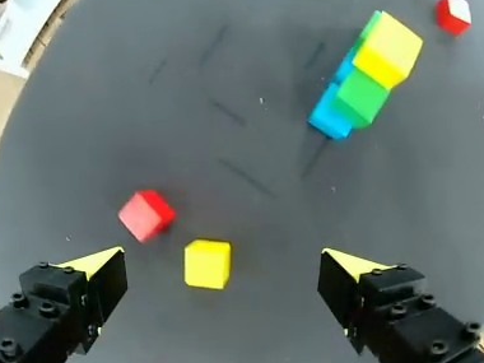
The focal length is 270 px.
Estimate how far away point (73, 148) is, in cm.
25.9
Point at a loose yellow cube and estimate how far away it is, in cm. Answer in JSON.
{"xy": [206, 265], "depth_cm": 19.5}
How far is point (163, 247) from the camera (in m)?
0.23
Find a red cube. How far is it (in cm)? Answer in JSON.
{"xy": [147, 213], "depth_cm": 20.7}
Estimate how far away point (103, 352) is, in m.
0.24
